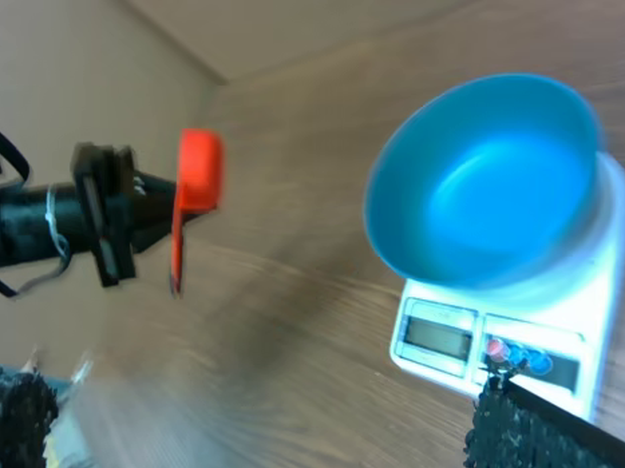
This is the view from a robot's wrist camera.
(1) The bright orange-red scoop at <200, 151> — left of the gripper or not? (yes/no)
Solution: yes
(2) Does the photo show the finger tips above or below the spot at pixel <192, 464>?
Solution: The finger tips appear above the spot at pixel <192, 464> in the photo.
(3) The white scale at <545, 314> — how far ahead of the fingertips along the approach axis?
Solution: Close to 18.7cm.
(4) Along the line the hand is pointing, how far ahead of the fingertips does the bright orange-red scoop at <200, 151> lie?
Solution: About 24.2cm, forward only.
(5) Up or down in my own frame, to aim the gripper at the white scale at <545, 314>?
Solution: It's down.
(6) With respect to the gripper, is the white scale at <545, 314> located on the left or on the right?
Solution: Easy: right.
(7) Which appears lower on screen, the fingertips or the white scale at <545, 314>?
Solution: In the 2D image, the fingertips appear lower than the white scale at <545, 314>.
